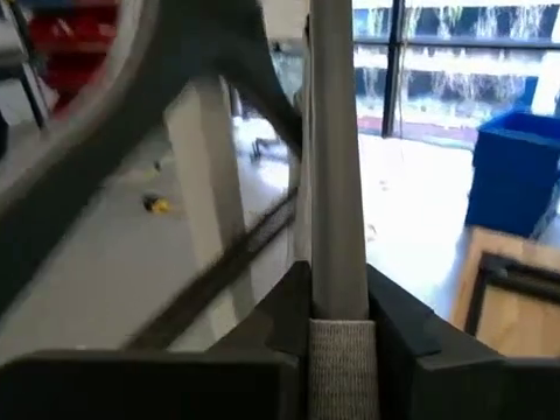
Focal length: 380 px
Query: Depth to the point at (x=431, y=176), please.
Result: 2.807 m.
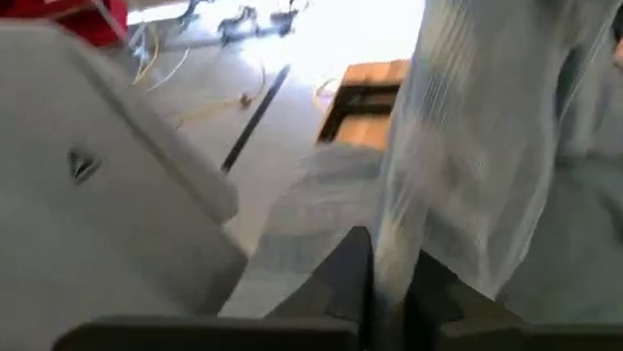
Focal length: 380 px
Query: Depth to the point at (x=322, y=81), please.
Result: 2.310 m.
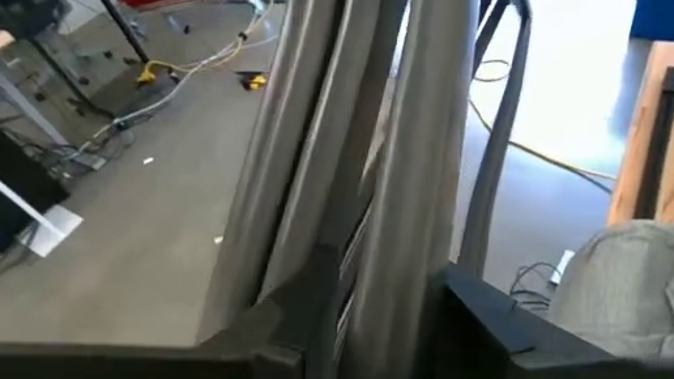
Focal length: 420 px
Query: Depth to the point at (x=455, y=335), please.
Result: 0.073 m.
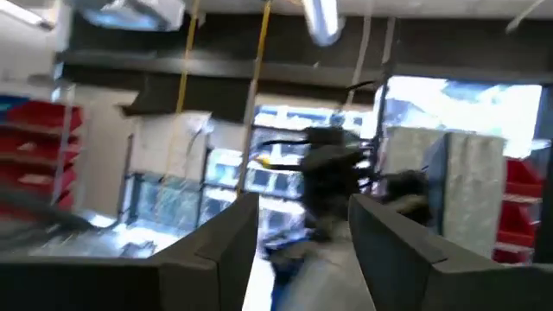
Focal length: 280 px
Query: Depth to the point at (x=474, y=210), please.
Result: 2.286 m.
